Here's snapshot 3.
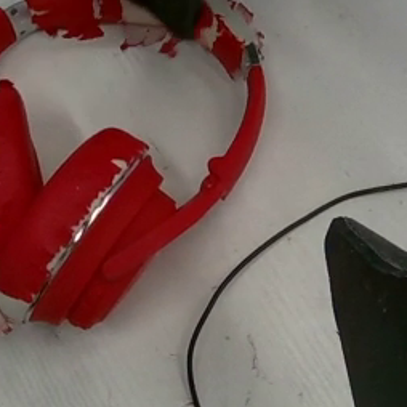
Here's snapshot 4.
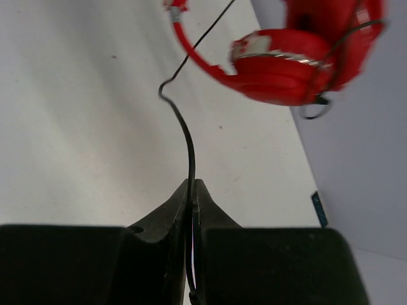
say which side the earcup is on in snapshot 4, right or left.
Right.
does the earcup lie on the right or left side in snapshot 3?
Left.
